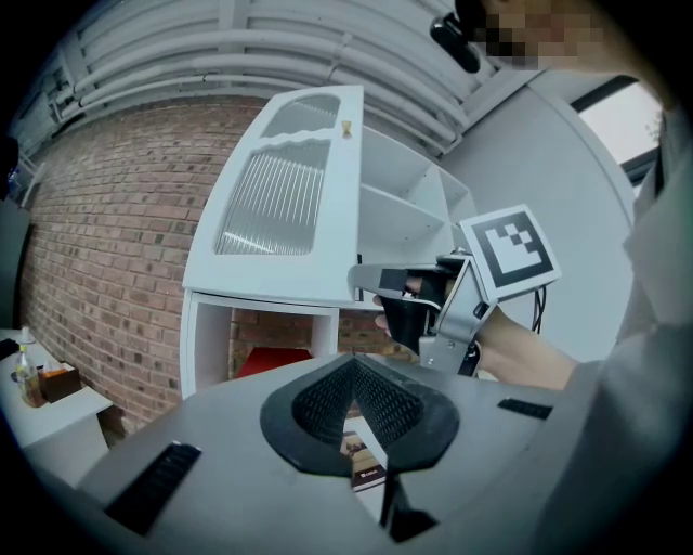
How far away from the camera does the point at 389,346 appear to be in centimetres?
68.6

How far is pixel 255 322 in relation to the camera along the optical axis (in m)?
0.505

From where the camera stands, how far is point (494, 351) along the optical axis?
10.7cm

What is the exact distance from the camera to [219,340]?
0.322 metres

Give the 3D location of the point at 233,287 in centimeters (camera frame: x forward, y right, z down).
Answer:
(22.9, -18.5, 2.0)

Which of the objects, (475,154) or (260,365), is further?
(475,154)

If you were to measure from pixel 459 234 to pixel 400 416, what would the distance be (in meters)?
0.731

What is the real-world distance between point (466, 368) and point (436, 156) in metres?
1.815

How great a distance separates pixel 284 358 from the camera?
38.5cm

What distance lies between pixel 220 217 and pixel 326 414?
34.4 centimetres

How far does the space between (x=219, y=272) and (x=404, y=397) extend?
304 millimetres

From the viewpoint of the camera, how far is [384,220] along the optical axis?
1.823 feet

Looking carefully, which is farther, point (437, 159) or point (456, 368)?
point (437, 159)

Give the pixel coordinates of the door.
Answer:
[283,206]

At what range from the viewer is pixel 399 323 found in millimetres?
190

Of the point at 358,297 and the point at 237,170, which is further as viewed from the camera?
the point at 358,297

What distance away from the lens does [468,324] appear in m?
0.095

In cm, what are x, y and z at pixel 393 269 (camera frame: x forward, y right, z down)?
(15.1, 4.2, -0.6)
